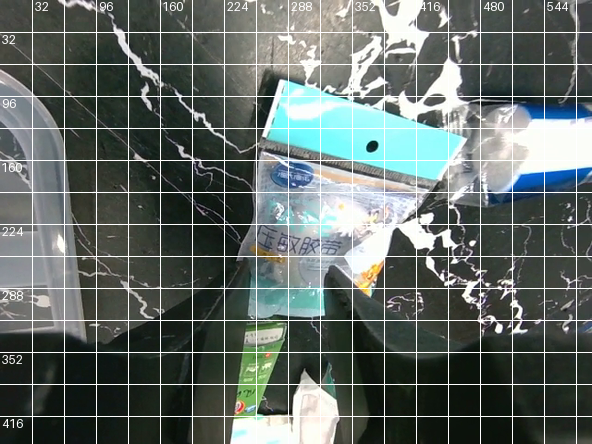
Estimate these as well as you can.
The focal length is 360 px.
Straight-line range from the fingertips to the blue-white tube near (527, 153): 0.104 metres.
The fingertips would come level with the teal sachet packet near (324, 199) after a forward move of 0.011 metres.
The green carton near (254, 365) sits 0.163 metres from the camera.
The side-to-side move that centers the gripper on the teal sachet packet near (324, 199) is 0.014 metres right.
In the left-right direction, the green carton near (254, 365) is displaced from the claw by 0.014 metres left.
